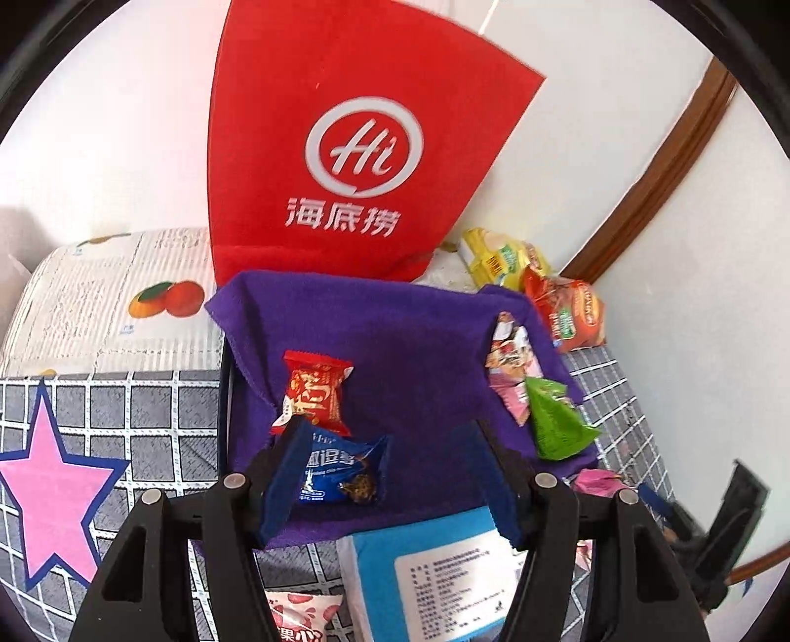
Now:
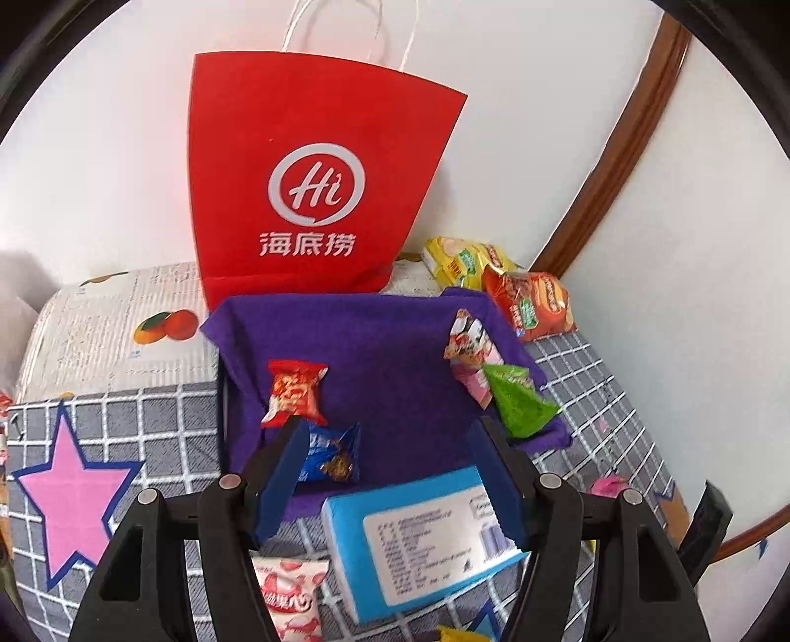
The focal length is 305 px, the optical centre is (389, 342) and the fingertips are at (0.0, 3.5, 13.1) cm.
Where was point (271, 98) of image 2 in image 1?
[325, 37]
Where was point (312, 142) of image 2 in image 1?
[367, 96]
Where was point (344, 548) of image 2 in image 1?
[369, 589]
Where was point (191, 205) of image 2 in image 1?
[211, 156]
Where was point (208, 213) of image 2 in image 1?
[230, 167]
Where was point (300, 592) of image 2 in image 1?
[309, 628]
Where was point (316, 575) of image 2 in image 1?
[327, 609]
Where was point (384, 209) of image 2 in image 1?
[437, 187]
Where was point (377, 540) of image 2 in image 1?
[409, 583]
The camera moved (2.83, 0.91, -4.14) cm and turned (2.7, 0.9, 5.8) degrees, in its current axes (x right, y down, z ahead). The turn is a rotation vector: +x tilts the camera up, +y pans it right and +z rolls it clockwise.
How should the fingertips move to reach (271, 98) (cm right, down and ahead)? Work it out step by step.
Same point in image 1: (325, 37)
Lens distortion: too large to triangulate
Depth ≈ 15.0 cm
Right of the camera ≈ -8.3 cm
Down from the camera ≈ -17.2 cm
Offset = (right, down, depth) - fingertips = (-8.3, -17.2, 15.0) - (0.0, 3.5, 13.1) = (-8.3, -20.7, 1.9) cm
Between the fingers? no
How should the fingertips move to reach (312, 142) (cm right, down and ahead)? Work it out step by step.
Same point in image 1: (367, 96)
Lens distortion: too large to triangulate
Depth ≈ 19.3 cm
Right of the camera ≈ -6.0 cm
Down from the camera ≈ -15.5 cm
Offset = (right, down, depth) - fingertips = (-6.0, -15.5, 19.3) - (0.0, 3.5, 13.1) = (-6.0, -19.0, 6.2) cm
Between the fingers? no
